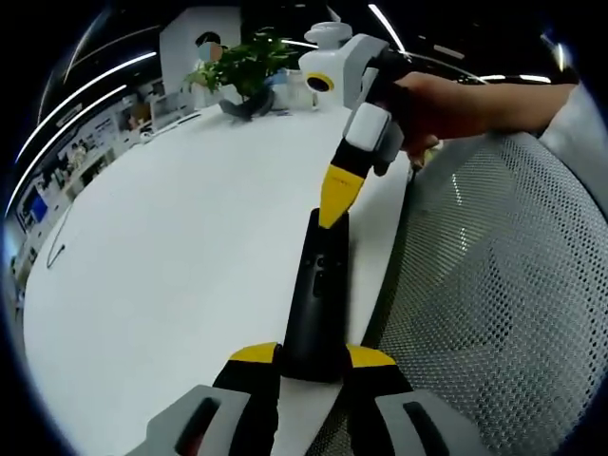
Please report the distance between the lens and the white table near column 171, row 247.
183 mm, roughly.
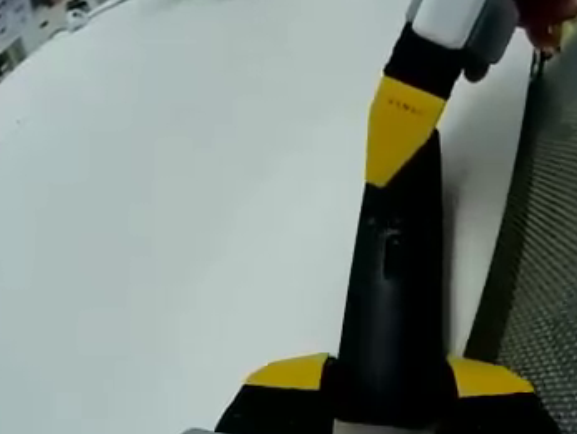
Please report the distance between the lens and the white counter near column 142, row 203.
217 mm, roughly.
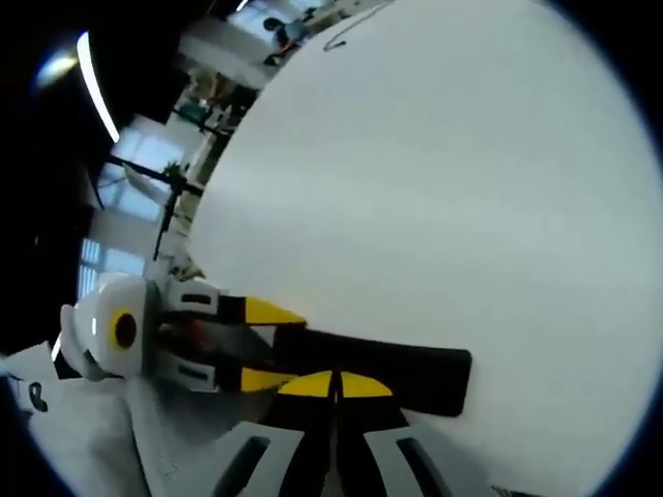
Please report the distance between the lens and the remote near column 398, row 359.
114 mm, roughly.
